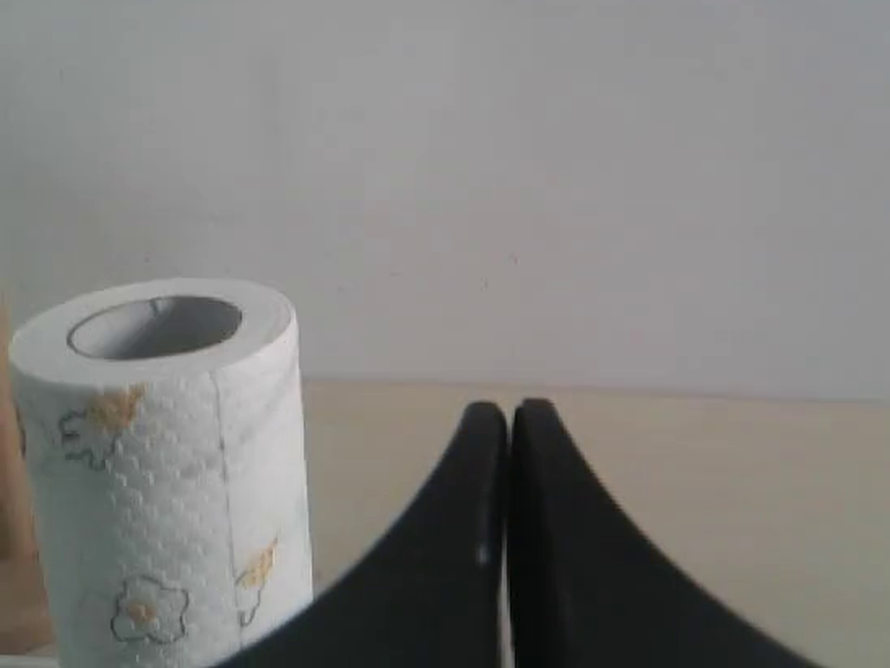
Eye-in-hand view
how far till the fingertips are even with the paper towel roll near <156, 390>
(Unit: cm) 8.7 cm.
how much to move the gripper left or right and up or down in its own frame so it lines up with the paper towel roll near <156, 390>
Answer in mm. 94 mm left and 39 mm down.
